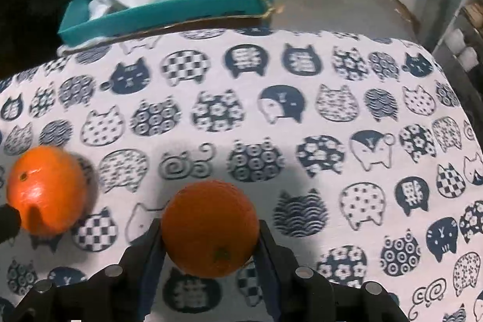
Q: Which way should a wrist camera swing, left or right, to re-center its view from the larger orange at (47, 190) to the small orange at (208, 227)?
(a) left (b) right
A: b
Q: Sweeping your eyes across the image from left to right, which do you reach first, the small orange at (208, 227) or the larger orange at (47, 190)?
(a) the larger orange (b) the small orange
A: a
